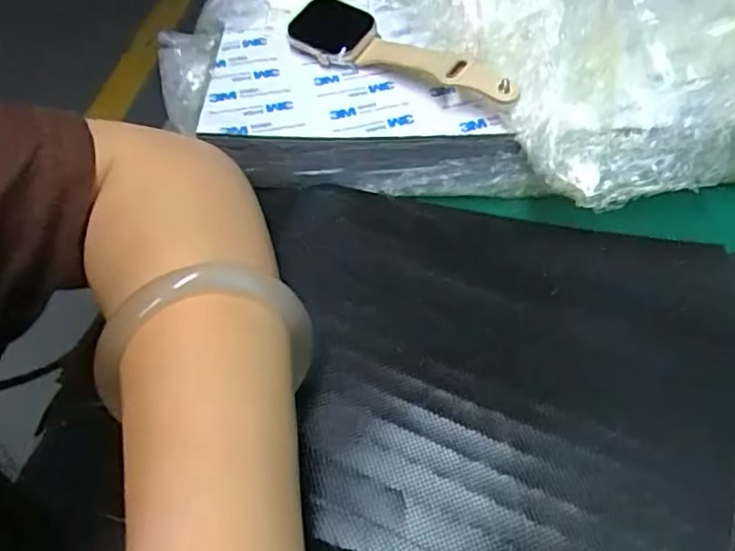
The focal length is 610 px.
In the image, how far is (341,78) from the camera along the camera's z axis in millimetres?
304

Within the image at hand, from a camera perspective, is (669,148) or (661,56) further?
(661,56)

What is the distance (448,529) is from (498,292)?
0.403 feet

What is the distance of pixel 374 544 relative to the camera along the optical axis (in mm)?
201

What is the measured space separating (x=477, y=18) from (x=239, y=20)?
0.127 m

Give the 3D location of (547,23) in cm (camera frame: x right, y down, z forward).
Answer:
(8.1, -11.4, 26.5)

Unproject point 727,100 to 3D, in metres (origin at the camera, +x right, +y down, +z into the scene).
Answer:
(0.156, -0.076, 0.248)

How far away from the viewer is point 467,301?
29.6 cm

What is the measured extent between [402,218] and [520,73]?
0.089m

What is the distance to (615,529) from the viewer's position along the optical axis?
0.192m

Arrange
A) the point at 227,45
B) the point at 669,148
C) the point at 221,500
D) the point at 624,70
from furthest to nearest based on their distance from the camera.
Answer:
the point at 227,45
the point at 624,70
the point at 669,148
the point at 221,500

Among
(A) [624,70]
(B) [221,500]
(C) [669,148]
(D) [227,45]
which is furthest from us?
(D) [227,45]

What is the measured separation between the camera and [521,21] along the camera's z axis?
28.5 centimetres

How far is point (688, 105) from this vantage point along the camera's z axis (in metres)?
0.255

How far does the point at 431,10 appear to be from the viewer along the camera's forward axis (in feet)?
0.993

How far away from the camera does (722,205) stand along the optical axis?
29.3 centimetres

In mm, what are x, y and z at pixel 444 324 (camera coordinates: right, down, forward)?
(38, 23, 299)

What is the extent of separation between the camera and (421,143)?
28.1 centimetres

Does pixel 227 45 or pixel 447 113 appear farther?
pixel 227 45

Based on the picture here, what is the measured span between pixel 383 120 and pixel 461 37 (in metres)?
0.060

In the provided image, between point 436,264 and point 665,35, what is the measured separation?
0.544 ft

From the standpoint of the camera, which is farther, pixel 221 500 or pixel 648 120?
pixel 648 120

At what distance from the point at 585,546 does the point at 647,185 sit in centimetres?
14.5
